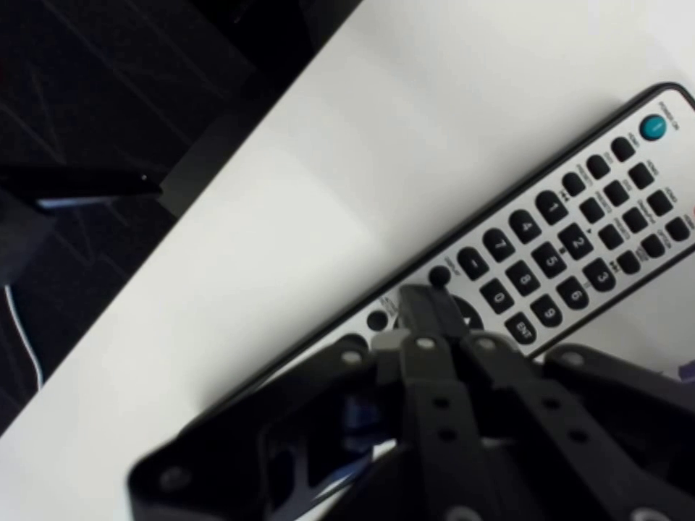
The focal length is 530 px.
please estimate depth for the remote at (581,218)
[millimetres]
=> Roughly 182 mm from the viewpoint.
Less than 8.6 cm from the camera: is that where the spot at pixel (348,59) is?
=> no
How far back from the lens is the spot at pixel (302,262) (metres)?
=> Roughly 0.191 m from the viewpoint.
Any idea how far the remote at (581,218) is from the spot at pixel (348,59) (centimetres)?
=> They're about 9.5 cm apart.
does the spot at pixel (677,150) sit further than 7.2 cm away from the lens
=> yes
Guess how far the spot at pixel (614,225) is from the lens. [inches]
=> Somewhere near 7.2 in.
